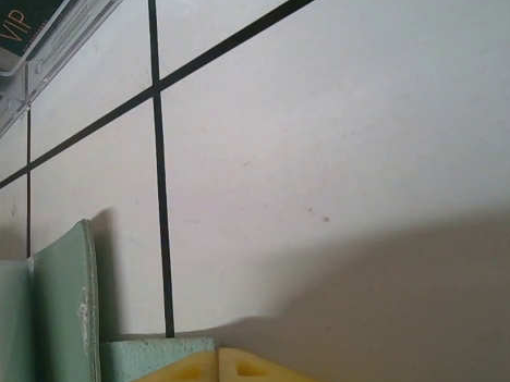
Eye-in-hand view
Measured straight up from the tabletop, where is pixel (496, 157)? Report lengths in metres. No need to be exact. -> 0.00 meters
